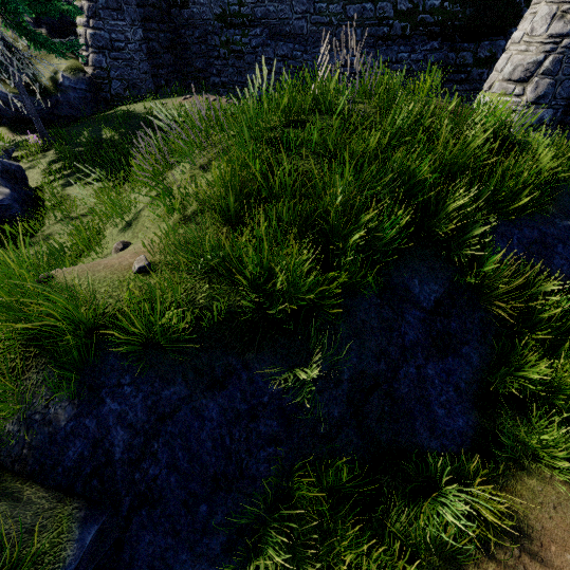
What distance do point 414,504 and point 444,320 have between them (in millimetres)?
2507

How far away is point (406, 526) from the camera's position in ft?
13.0

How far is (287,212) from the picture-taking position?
15.3ft

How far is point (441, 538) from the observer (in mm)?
3798

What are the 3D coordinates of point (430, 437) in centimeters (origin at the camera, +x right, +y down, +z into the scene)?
(195, 205, 450)

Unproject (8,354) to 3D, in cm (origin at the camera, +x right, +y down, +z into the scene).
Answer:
(-299, 76, 356)

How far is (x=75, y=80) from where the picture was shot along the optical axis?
1719cm

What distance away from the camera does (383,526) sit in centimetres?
410

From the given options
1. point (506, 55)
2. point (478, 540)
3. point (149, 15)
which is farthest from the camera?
point (149, 15)

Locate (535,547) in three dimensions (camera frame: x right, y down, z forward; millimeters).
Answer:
(2864, 3010, 3814)

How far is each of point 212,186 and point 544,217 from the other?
574cm

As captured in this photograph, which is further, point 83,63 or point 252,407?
point 83,63

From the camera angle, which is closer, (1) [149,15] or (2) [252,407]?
(2) [252,407]

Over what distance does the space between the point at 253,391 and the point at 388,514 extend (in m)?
2.36

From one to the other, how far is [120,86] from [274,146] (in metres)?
17.2

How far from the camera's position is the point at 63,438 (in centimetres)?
347

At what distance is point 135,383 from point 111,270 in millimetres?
1582

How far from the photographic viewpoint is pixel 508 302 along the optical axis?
196 inches

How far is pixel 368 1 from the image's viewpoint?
15401 millimetres

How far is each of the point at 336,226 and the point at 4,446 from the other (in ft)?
14.9

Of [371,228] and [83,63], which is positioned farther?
[83,63]

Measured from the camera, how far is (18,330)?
352 cm

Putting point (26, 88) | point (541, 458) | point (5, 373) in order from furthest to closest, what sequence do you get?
point (26, 88) → point (541, 458) → point (5, 373)
